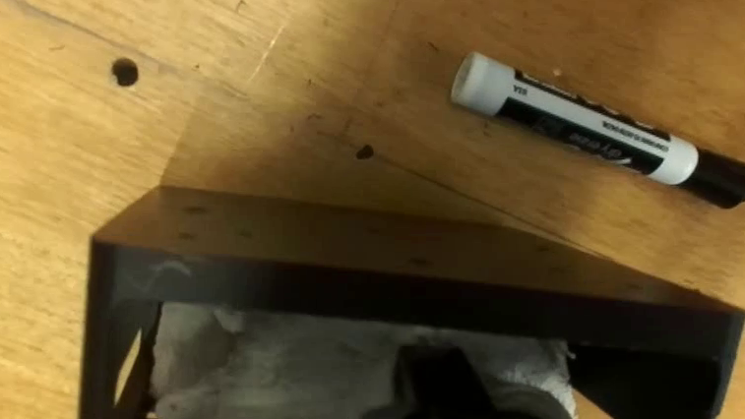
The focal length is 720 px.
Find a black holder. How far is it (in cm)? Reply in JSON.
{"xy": [608, 317], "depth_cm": 14.5}
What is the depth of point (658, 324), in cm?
14.7
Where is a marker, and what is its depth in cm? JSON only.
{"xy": [494, 90], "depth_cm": 24.9}
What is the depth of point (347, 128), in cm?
26.4
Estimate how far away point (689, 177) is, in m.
0.265
